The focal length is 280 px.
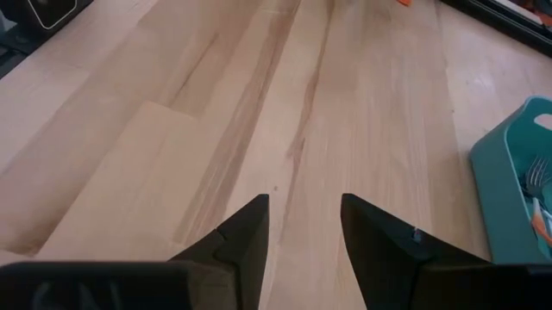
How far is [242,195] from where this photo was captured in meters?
0.219

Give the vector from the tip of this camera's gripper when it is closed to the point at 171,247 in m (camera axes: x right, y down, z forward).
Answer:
(-0.082, 0.042, 0.076)

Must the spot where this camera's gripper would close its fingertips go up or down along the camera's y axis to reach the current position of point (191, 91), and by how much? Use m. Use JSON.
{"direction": "up", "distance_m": 0.077}

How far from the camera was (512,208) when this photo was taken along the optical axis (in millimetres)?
250

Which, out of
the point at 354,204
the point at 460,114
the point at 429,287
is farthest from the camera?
the point at 460,114

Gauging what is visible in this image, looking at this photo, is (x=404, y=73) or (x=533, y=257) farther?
(x=404, y=73)

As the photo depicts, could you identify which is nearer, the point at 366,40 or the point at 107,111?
the point at 107,111

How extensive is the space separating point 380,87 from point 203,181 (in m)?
0.246

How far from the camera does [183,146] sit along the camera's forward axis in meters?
0.223

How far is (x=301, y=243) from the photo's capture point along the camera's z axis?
0.704ft

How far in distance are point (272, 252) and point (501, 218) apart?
21.9 centimetres

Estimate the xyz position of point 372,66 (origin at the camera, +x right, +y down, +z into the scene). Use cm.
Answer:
(11.9, -11.5, 35.9)

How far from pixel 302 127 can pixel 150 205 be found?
5.90 inches

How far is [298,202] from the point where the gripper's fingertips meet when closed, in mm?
124

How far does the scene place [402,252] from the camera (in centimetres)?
6.4

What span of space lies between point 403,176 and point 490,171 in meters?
0.092

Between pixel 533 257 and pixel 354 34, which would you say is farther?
pixel 354 34

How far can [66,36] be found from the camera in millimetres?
240

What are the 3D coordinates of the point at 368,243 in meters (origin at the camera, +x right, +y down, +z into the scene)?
(0.026, 0.025, 0.081)

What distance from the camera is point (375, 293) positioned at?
0.078 meters

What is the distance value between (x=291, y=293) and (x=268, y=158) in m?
0.106

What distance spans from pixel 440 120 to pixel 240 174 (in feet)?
0.872

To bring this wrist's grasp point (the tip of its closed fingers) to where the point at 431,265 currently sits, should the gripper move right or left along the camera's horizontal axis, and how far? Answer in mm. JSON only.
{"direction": "right", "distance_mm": 21}

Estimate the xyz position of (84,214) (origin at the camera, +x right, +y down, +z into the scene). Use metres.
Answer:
(-0.125, 0.037, 0.179)

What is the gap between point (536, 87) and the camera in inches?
18.65

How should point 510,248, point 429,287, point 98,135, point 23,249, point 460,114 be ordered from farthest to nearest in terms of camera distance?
point 460,114, point 510,248, point 98,135, point 23,249, point 429,287

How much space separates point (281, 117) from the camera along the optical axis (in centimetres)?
27.0
